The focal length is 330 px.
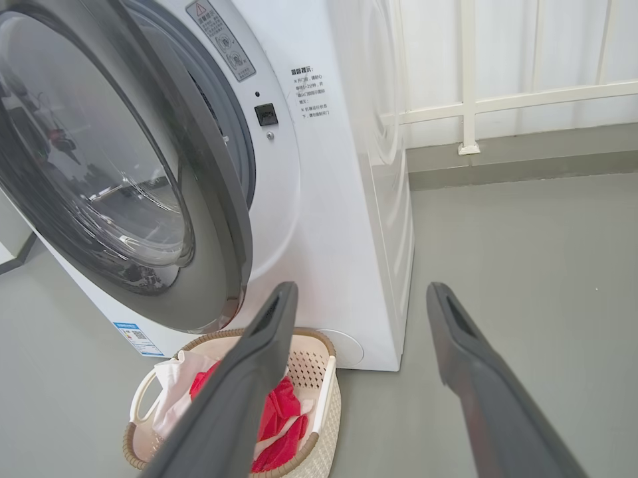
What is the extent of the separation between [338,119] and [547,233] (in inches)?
28.31

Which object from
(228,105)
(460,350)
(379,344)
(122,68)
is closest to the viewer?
(460,350)

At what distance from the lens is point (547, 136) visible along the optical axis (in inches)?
44.39

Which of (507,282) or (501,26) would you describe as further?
(501,26)

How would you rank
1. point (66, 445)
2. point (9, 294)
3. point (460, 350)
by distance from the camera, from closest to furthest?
point (460, 350), point (66, 445), point (9, 294)

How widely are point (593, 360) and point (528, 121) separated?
1013 mm

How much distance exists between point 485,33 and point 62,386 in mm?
1537

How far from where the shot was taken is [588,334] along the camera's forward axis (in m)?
0.511

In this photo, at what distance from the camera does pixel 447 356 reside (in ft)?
0.268

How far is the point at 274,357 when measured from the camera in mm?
84

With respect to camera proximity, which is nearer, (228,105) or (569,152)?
(228,105)

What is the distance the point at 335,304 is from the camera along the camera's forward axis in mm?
481

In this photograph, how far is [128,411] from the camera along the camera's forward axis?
26.18 inches

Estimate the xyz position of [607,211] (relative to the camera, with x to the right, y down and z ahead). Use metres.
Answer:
(0.750, -0.076, 0.780)

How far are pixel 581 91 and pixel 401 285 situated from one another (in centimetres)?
97.7

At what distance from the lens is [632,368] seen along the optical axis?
438 millimetres

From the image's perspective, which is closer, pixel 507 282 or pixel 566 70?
pixel 507 282

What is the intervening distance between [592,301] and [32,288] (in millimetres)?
1834

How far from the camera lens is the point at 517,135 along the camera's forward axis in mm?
1215

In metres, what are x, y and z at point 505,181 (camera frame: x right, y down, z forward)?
(0.620, -0.193, 1.052)

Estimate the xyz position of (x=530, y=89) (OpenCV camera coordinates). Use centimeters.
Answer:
(70.8, -50.4, 106.6)

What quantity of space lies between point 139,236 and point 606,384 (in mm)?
737

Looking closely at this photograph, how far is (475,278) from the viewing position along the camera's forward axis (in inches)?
27.99
